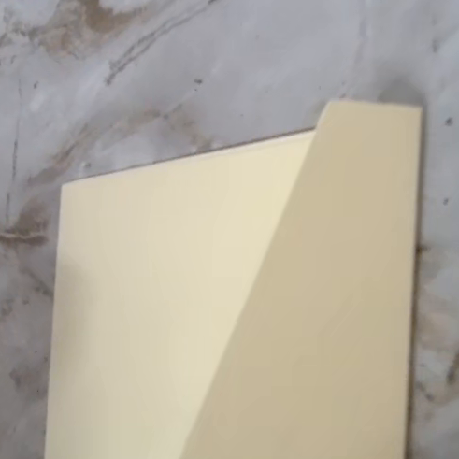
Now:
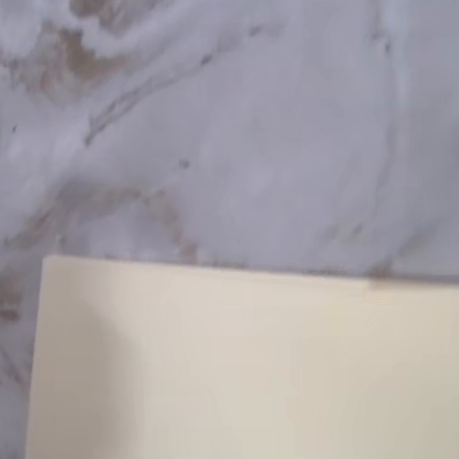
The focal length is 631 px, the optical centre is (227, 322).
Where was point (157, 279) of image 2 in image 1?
[177, 175]
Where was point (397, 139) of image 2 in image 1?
[367, 29]
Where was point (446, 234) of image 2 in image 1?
[405, 86]
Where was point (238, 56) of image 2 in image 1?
out of view
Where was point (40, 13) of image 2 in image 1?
out of view
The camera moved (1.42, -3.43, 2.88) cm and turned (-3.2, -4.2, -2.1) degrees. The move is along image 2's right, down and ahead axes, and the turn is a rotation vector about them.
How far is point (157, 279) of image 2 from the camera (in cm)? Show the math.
Match in image 1: (177, 175)
Lens distortion: small, but non-square pixels can throw off triangulation
Depth by eye ≈ 12.2 cm
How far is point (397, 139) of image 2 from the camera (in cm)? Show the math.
Match in image 1: (367, 29)
Lens distortion: small, but non-square pixels can throw off triangulation
Depth by eye ≈ 8.6 cm
